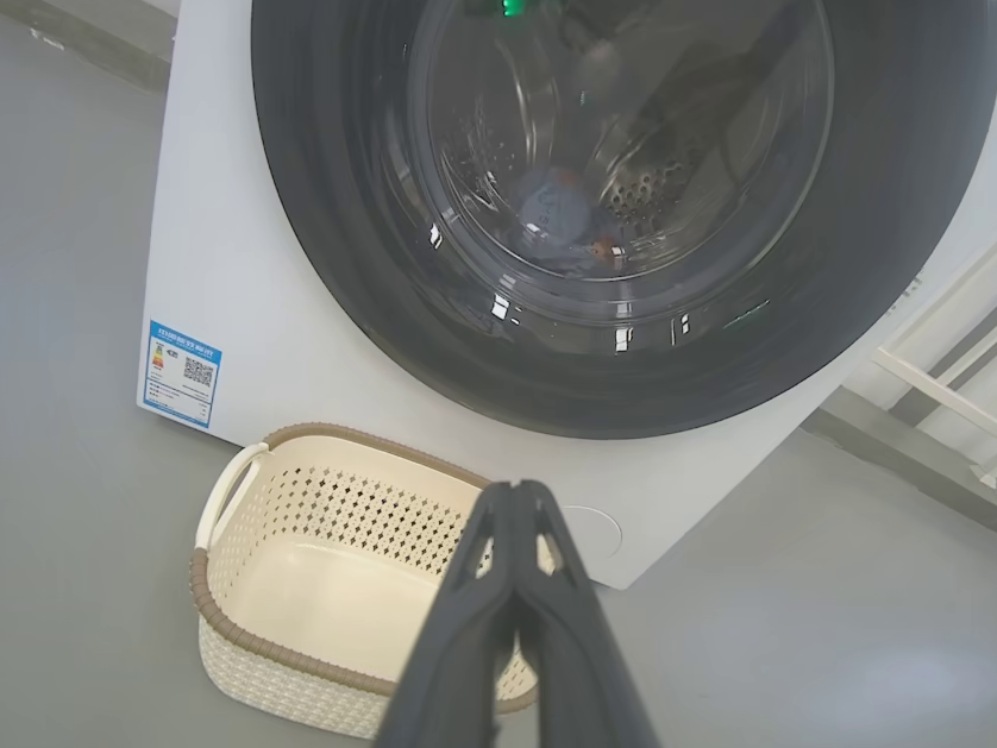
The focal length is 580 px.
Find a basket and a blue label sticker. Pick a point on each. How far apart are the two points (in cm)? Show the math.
Basket: at (323, 548), depth ≈ 56.9 cm
Blue label sticker: at (180, 358), depth ≈ 52.6 cm
Offset across the image ≈ 21.9 cm
Depth offset = 56.9 - 52.6 = 4.3 cm
Straight-line distance = sqrt(offset across the image^2 + depth offset^2) = sqrt(21.9^2 + 4.3^2) = 22.3 cm
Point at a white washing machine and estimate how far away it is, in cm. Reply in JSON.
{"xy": [402, 237], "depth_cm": 42.7}
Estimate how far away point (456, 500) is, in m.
0.56
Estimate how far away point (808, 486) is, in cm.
115.8
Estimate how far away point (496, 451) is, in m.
0.57
